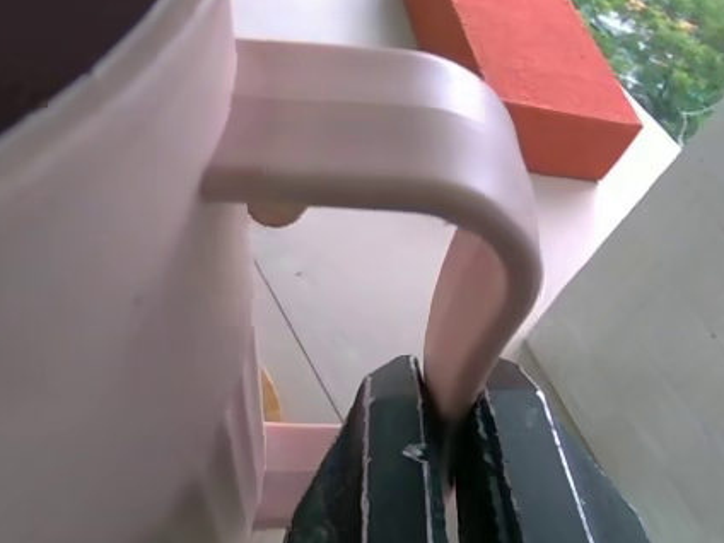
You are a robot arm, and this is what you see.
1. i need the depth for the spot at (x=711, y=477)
9.1 in
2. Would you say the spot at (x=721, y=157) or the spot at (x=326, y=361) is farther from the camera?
the spot at (x=326, y=361)
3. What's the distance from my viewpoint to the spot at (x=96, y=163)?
2.0 in
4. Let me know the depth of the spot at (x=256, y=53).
2.6 in
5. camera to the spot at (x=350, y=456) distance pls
2.7 in
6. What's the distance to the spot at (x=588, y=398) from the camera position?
11.1 in
